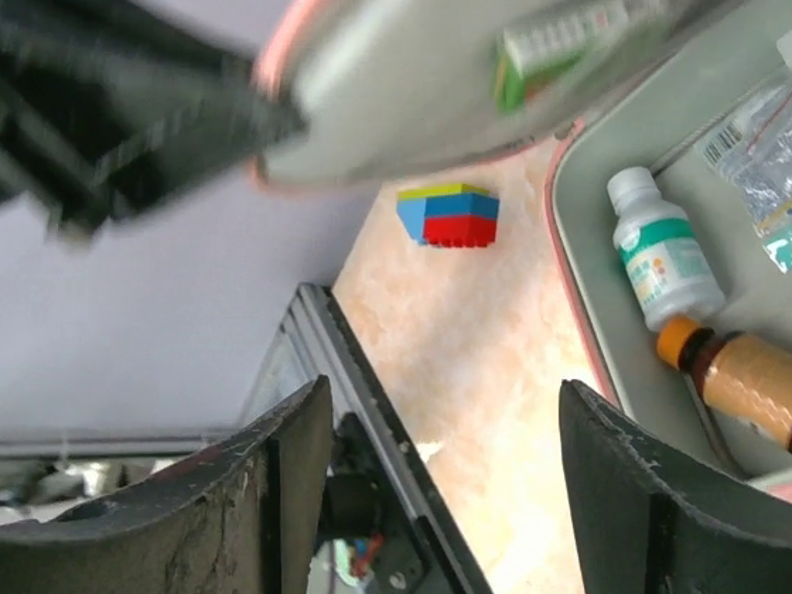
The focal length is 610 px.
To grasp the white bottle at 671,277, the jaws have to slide right.
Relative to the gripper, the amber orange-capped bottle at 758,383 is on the right.
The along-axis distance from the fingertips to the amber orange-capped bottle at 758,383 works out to 8.2 cm.
